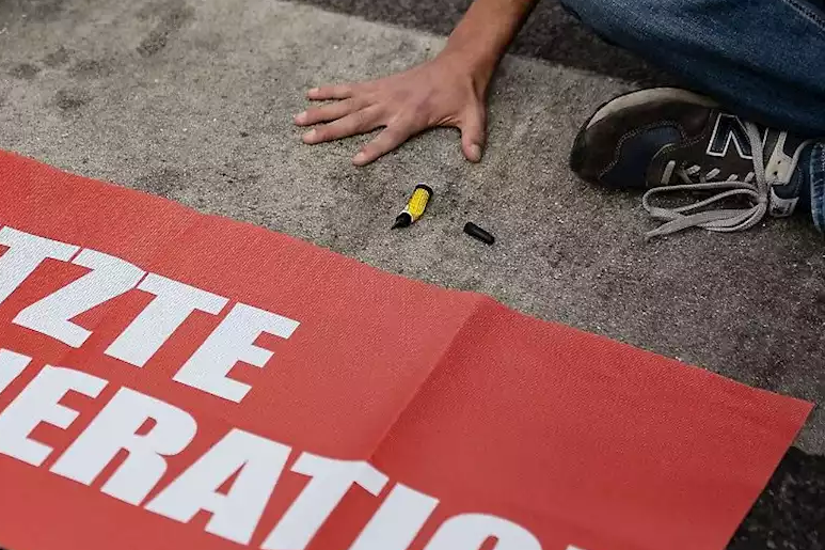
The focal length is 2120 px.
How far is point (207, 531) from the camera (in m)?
1.732
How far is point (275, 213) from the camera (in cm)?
202.4
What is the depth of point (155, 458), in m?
1.785
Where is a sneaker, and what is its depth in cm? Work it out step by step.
Location: (693, 159)
Opposite edges: (577, 135), (805, 189)
Span in the image = √((805 − 577)² + (189 − 135)²) = 234 px
Physical span ≈ 22.0 cm
Distance = focal length × physical span ÷ span in the image = 2120 × 22.0 ÷ 234 = 199.3 cm
